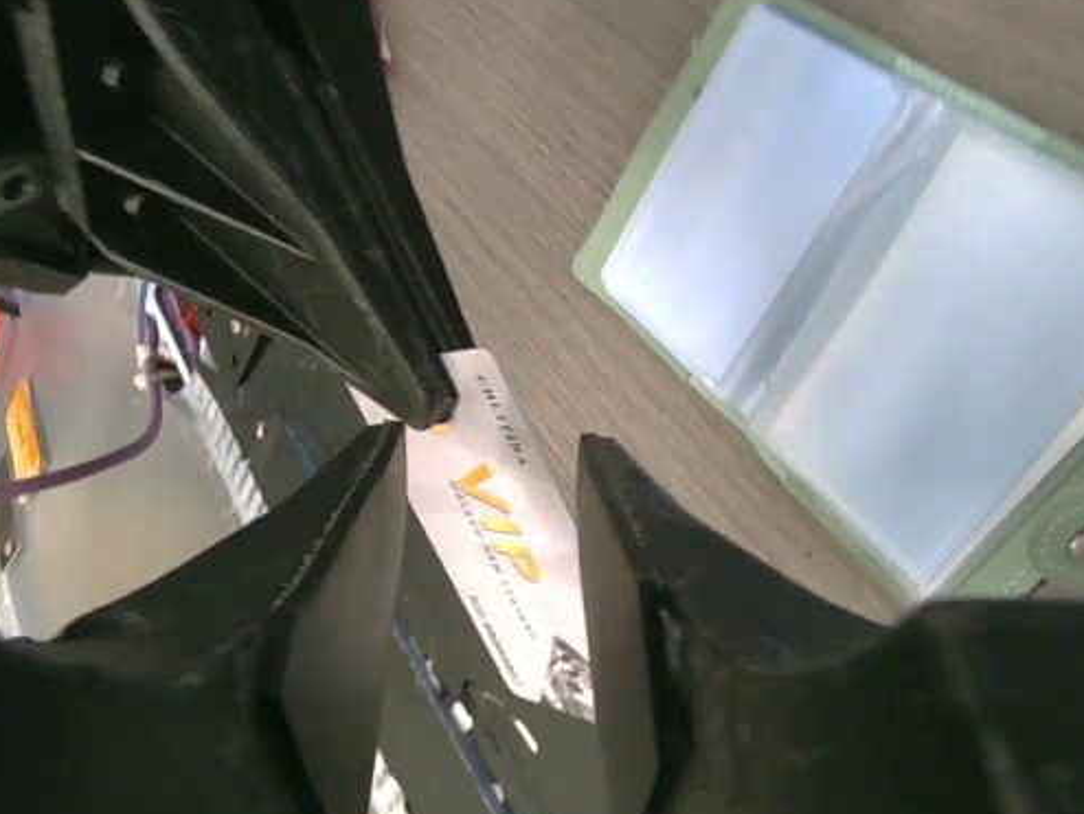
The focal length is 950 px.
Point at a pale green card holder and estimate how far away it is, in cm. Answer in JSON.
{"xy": [951, 310], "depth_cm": 21.4}
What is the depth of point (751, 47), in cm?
25.9
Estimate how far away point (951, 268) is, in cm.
21.5
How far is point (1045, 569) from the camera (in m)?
0.202
